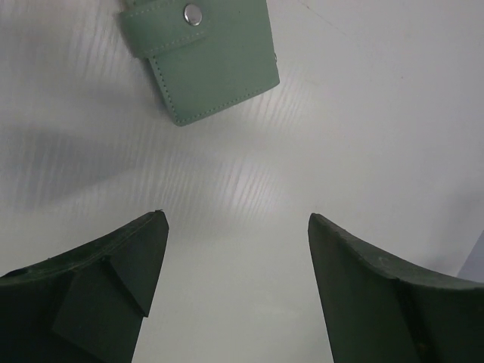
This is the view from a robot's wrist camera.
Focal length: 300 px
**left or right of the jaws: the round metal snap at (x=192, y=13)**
Should be left.

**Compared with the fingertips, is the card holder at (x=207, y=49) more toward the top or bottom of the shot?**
The card holder at (x=207, y=49) is closer to the top edge than the fingertips.

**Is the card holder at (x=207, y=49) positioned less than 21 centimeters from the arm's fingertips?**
Yes.

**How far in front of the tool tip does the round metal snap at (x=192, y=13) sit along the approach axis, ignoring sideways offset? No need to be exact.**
I'd say 7 centimeters.

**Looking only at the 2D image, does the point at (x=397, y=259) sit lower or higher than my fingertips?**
The point at (x=397, y=259) is lower in the 2D image.

